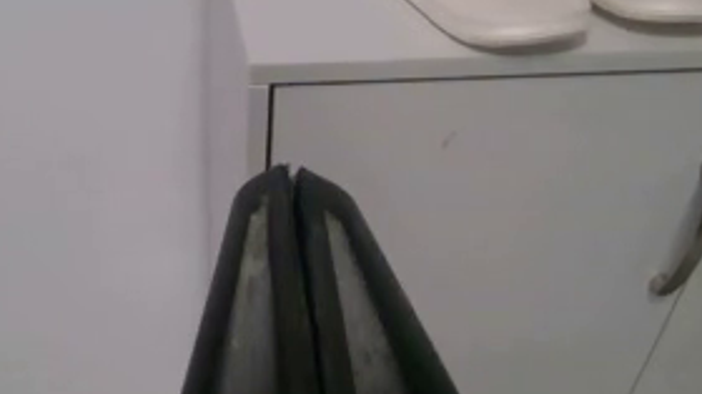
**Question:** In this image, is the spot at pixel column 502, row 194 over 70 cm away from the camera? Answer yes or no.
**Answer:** no

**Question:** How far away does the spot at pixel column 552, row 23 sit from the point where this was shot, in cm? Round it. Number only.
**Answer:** 35

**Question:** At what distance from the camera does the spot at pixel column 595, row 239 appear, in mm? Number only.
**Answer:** 431

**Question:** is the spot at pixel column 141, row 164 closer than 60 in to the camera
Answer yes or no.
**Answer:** yes

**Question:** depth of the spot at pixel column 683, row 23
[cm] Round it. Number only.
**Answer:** 39

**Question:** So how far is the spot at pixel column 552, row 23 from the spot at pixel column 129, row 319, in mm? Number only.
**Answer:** 511

